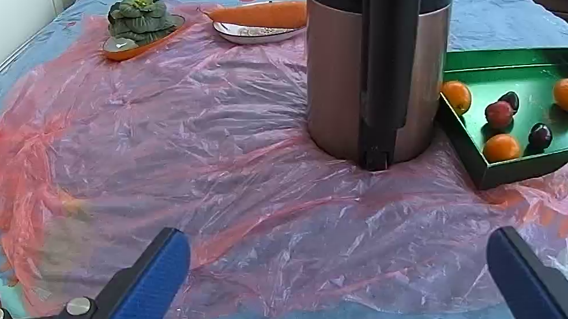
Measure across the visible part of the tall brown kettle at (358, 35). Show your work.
Real size ~ 12.4 cm
Edge pixels: (307, 35), (447, 35)
Size in the image = 447 - 307 = 140 px
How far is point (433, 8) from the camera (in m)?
0.267
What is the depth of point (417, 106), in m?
0.322
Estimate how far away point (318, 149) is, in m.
0.367
